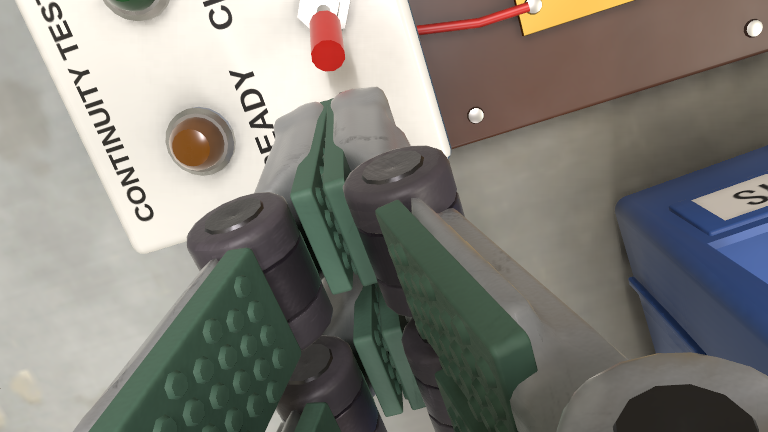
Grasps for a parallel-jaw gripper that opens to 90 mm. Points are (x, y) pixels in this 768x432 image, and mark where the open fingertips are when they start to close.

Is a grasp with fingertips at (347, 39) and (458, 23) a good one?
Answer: No

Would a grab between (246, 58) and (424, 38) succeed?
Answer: Yes

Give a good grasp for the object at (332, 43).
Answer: [[279, 44], [388, 29]]

